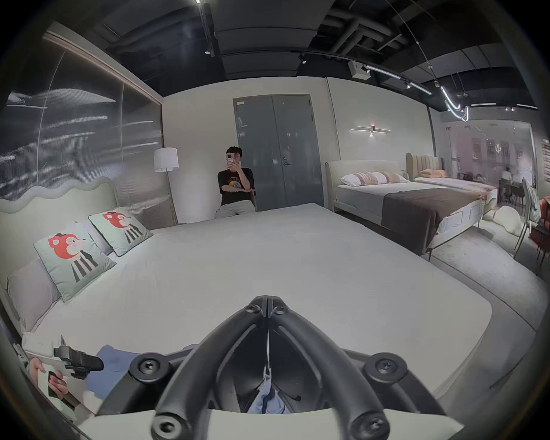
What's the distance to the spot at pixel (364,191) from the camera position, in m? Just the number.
2.081
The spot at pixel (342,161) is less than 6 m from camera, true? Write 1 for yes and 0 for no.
1
